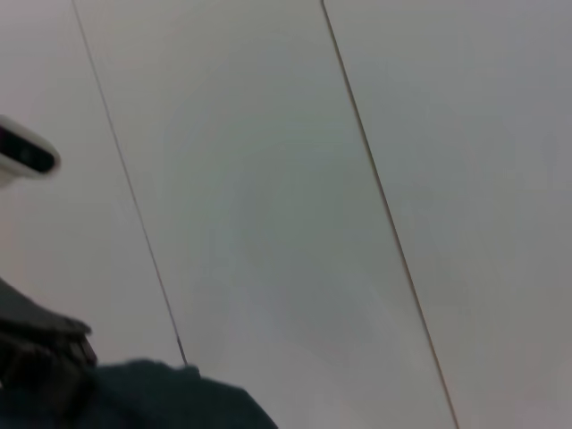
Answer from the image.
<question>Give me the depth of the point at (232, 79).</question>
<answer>56.4 cm</answer>
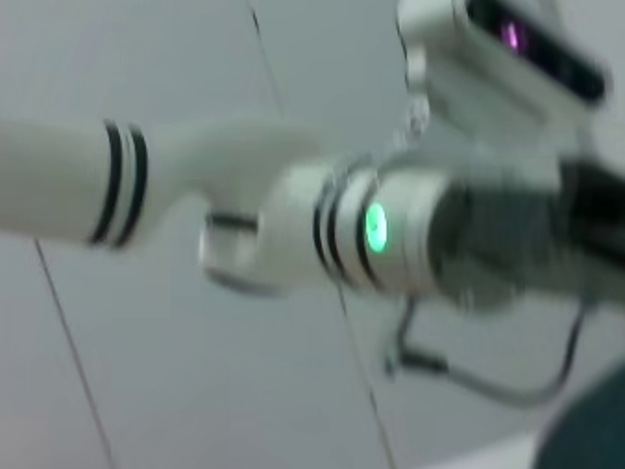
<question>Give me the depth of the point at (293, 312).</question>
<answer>138.4 cm</answer>
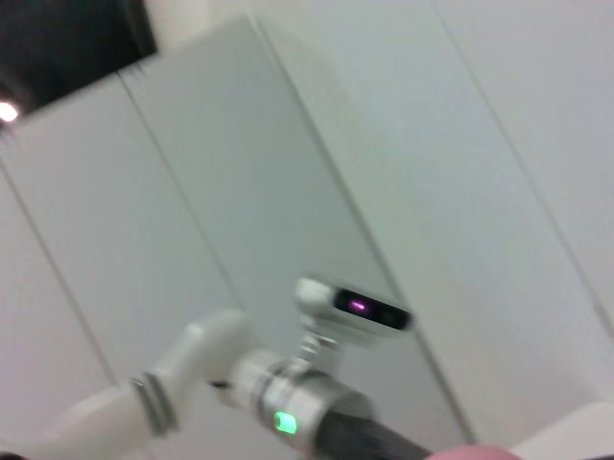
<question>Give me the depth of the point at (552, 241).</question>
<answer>67.4 cm</answer>
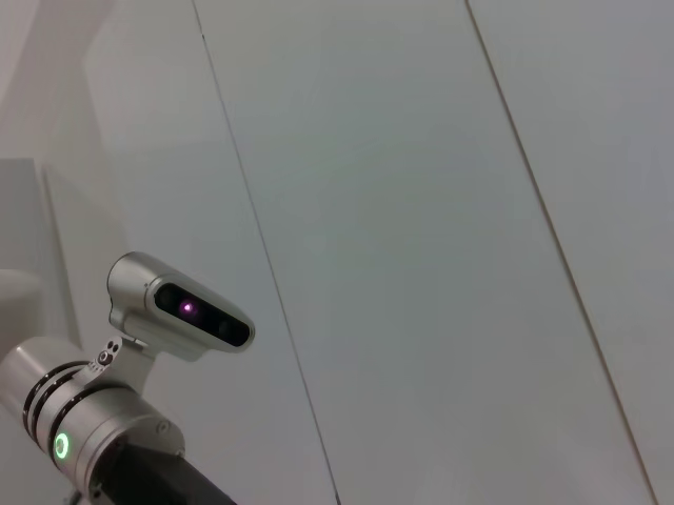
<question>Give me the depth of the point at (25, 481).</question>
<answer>119.2 cm</answer>
